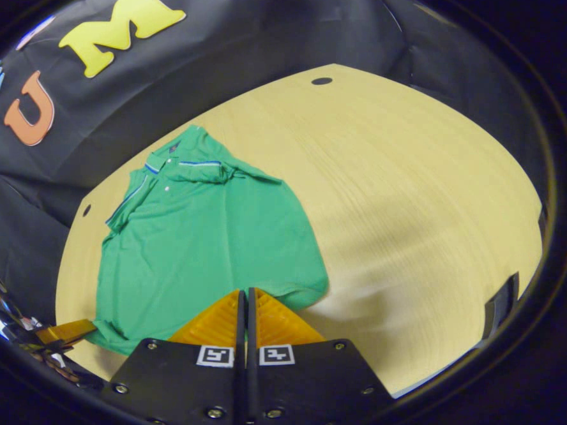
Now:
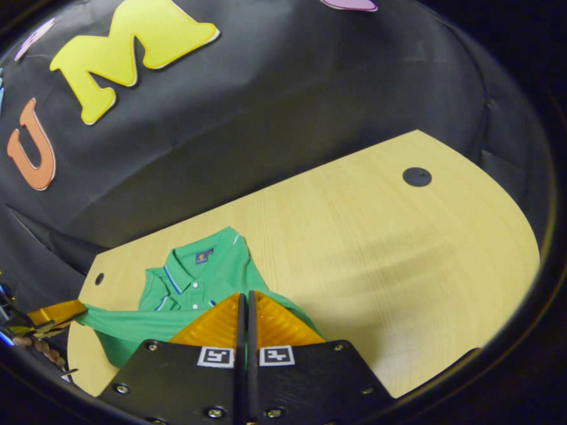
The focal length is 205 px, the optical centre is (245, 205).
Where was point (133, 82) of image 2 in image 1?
[127, 46]
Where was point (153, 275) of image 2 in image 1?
[136, 172]
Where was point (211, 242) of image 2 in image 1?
[180, 137]
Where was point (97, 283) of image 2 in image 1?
[85, 215]
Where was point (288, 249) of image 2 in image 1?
[232, 125]
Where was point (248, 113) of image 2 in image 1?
[204, 57]
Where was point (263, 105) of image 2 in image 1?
[213, 52]
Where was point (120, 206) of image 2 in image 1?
[109, 136]
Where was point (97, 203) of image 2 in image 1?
[89, 138]
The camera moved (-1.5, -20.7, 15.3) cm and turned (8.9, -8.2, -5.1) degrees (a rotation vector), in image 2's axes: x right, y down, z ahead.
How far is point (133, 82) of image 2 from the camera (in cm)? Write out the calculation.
In image 1: (127, 46)
Lens distortion: too large to triangulate
Depth by eye ≈ 28.1 cm
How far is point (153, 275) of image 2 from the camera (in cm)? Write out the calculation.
In image 1: (136, 172)
Lens distortion: too large to triangulate
Depth by eye ≈ 37.9 cm
